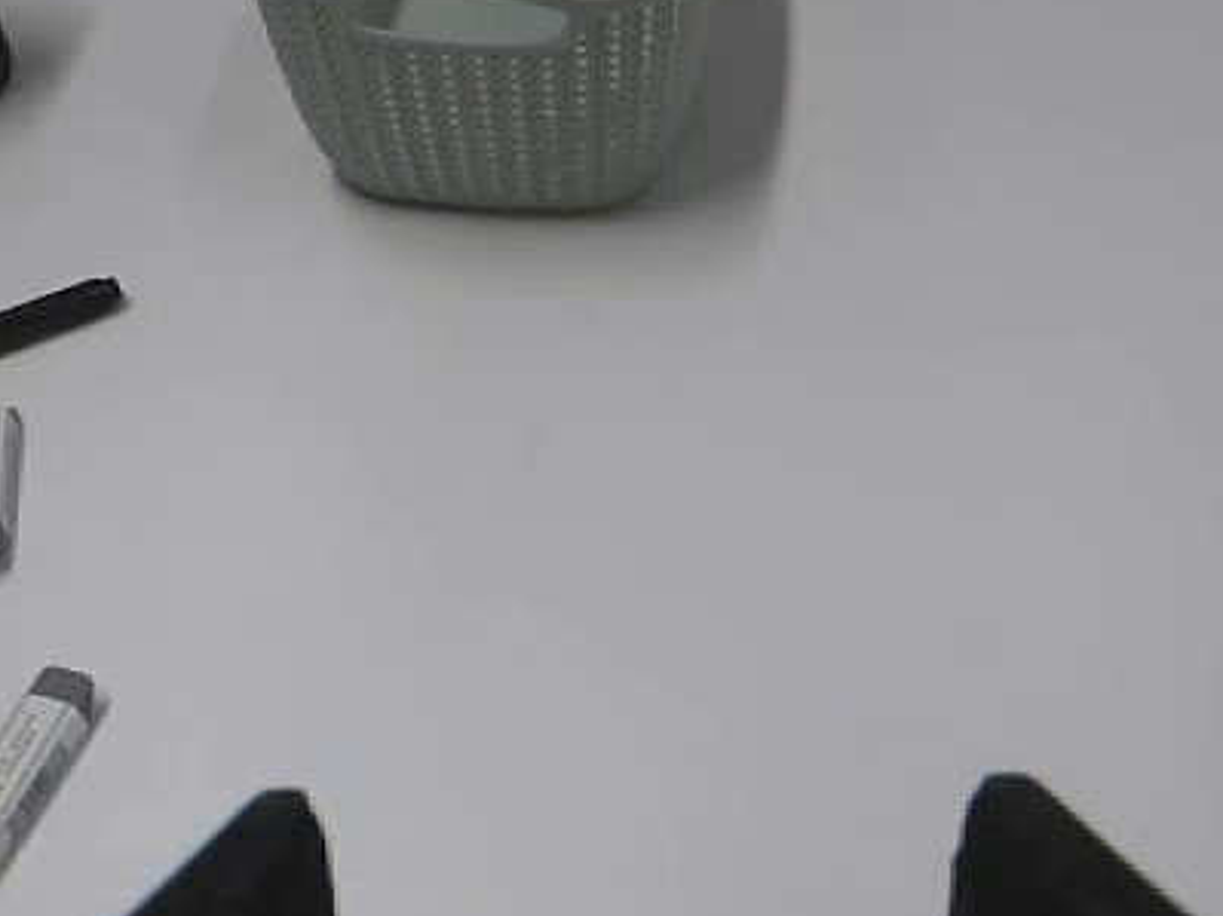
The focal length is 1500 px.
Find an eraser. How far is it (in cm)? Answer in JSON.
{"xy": [41, 736], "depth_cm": 38.8}
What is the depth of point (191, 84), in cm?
57.4
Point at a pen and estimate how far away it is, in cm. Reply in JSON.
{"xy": [56, 314], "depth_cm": 49.0}
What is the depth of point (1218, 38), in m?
0.60
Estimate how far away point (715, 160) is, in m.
0.55
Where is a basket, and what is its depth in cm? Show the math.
Location: (485, 59)
Edge pixels: (277, 58), (700, 58)
Span in pixels = 700 - 277 = 423 px
Actual span ≈ 13.7 cm
Distance = focal length * actual span / span in pixels = 1500 * 13.7 / 423 = 48.6 cm
